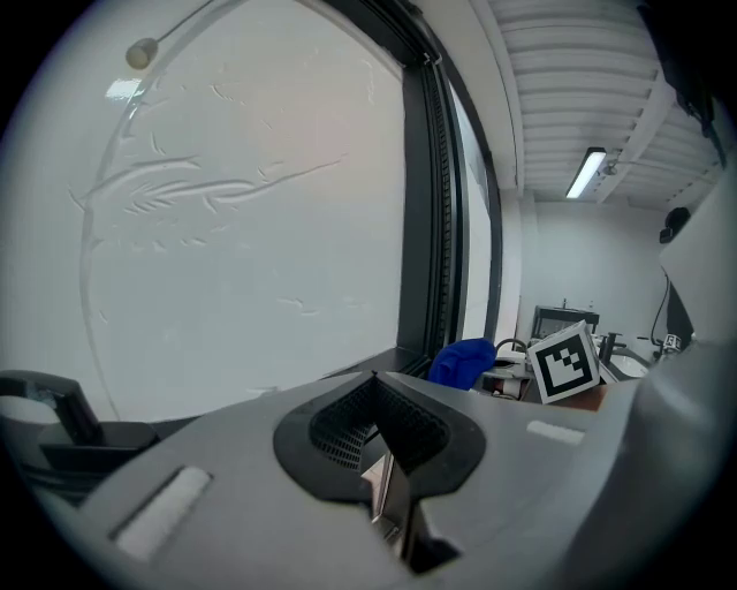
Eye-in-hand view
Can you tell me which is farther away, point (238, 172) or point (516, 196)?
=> Point (516, 196).
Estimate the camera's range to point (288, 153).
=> 14.4 centimeters.
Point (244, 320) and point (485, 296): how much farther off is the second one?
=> 125.8 centimeters.
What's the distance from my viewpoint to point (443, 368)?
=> 21.9 centimeters.
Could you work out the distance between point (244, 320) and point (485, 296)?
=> 170.7 centimeters.
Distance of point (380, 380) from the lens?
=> 9.5 centimeters.
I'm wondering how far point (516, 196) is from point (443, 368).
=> 325.7 centimeters.
